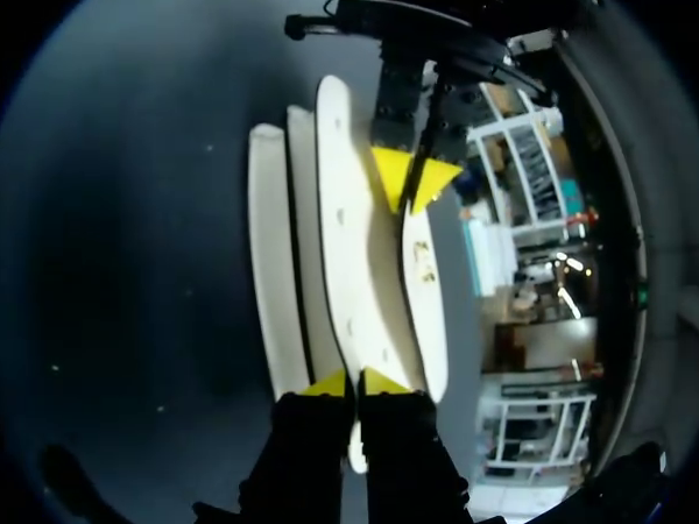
depth of the bag near (354, 278)
Answer in a sentence.
Its depth is about 4.4 in.
how far away is the surface at (512, 298) from the camera in this shot
Tell me briefly.
158.1 in from the camera.
what depth is the surface at (304, 269) at
Tell me briefly.
About 5.4 in from the camera.
Can you tell me which is farther away, the surface at (268, 424) or the surface at (519, 196)? Tell me briefly.
Probably the surface at (519, 196).
The surface at (522, 320) — depth? Tell me briefly.
Approximately 147.8 in.
Find the distance between the surface at (255, 257) and the camera. Answer in a sentence.
The surface at (255, 257) sits about 5.0 in away.
